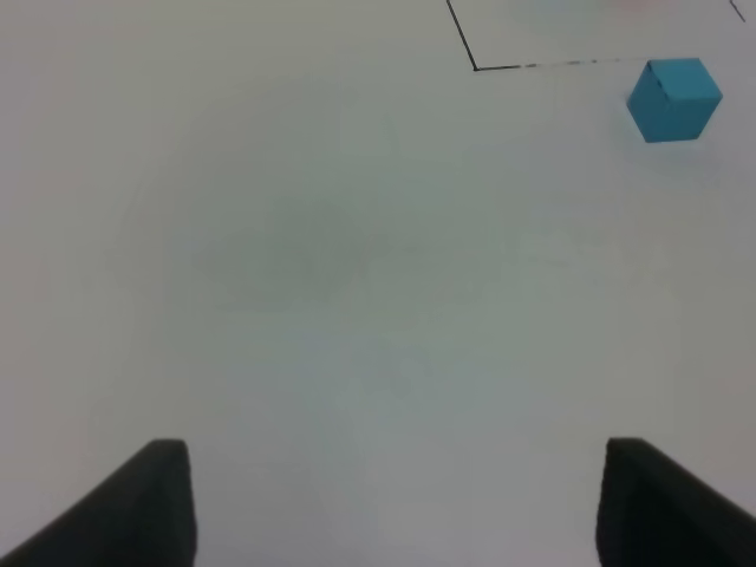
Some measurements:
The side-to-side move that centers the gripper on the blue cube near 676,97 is 18 centimetres to the right.
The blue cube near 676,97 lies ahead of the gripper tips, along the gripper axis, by 35 centimetres.
